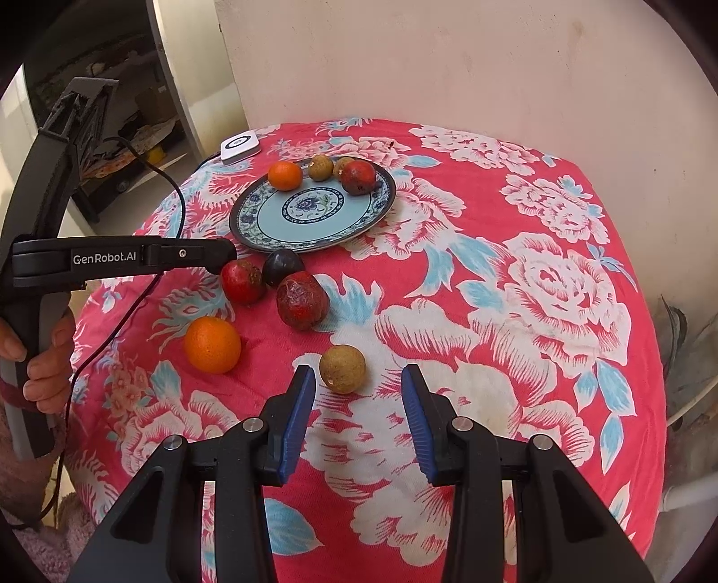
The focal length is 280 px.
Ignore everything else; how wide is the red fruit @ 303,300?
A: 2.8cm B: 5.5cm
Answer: A
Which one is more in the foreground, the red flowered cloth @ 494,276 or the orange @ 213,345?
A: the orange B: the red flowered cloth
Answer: A
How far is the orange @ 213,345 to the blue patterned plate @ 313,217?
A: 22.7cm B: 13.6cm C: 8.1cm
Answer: B
